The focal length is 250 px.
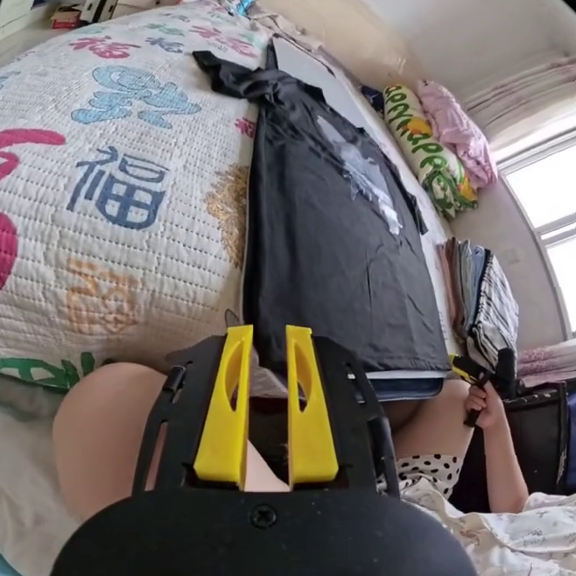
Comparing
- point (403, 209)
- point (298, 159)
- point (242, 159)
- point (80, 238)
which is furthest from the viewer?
point (403, 209)

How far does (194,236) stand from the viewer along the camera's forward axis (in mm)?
237

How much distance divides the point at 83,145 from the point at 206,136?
0.18 meters

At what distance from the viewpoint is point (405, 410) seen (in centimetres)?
65.9

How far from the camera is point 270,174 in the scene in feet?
1.16

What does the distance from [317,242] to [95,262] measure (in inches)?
11.01

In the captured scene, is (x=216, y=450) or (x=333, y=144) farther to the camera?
(x=333, y=144)

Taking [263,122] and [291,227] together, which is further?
[263,122]

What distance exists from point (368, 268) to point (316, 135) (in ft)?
1.07

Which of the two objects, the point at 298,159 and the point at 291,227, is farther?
the point at 298,159

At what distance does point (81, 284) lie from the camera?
0.557 feet

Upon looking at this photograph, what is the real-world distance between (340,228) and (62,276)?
39.1 cm

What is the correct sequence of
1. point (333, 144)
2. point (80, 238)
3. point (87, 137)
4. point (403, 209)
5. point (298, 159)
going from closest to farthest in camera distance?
1. point (80, 238)
2. point (87, 137)
3. point (298, 159)
4. point (333, 144)
5. point (403, 209)

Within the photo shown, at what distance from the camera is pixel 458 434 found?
0.52 m

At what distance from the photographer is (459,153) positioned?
138.7cm

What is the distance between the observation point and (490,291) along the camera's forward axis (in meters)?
0.80

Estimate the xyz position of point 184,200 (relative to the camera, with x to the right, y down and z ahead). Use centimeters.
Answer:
(-11.0, -9.7, 24.6)

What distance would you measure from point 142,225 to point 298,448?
22.6 centimetres

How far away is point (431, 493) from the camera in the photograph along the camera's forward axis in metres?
0.34

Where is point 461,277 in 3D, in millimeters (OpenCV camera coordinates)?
(718, -67, 887)

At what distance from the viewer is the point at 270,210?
319 millimetres

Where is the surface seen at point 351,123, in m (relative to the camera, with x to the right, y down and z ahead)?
(0.227, -0.580, 0.761)

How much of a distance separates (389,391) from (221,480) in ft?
1.27
